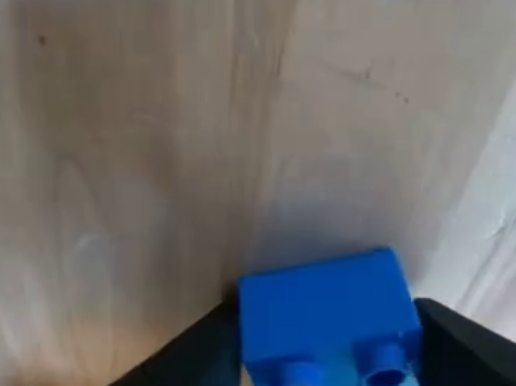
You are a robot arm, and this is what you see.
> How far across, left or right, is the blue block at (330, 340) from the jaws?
In the left-right direction, the blue block at (330, 340) is displaced from the claw by 0.2 centimetres left.
